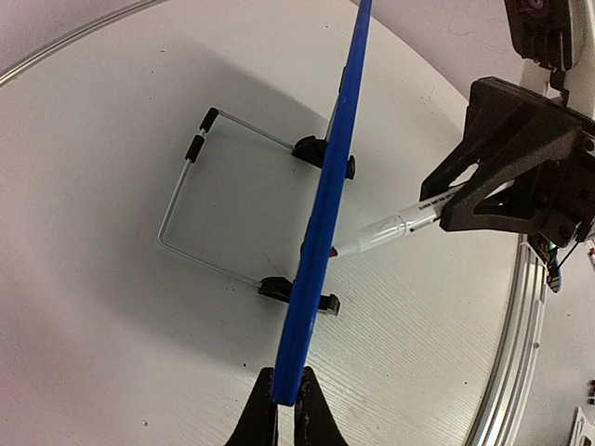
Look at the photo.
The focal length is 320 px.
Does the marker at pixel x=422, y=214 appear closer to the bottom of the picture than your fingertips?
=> no
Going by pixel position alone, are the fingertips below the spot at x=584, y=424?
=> no
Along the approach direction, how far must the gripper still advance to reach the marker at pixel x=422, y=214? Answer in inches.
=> 1.9 inches
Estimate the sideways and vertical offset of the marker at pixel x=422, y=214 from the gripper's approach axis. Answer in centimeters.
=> right: 5.4 centimeters; up: 3.6 centimeters
